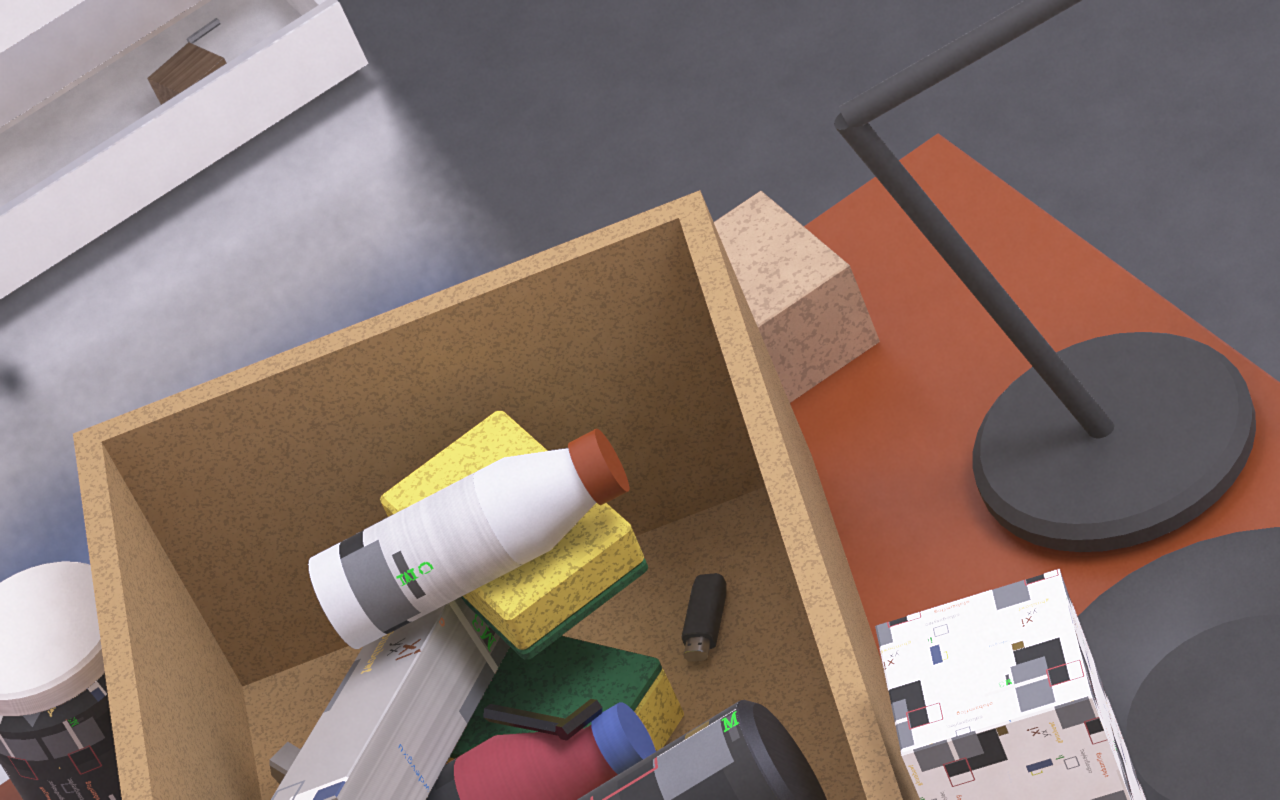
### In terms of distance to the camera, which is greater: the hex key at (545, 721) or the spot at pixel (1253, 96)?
the spot at pixel (1253, 96)

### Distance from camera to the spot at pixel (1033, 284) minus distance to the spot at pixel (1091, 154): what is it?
-119 cm

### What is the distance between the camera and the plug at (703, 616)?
194 cm

